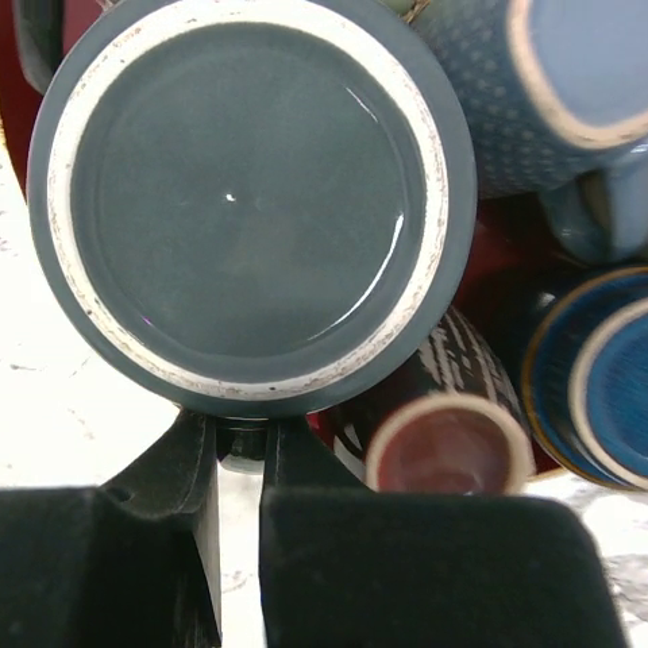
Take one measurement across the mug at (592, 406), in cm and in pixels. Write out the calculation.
Real size ≈ 5.6 cm
Opposite edges: (592, 273), (592, 481)
Apparent size = 481 - 273 = 208 px
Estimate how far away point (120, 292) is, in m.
0.105
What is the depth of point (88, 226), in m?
0.102
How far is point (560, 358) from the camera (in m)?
0.136
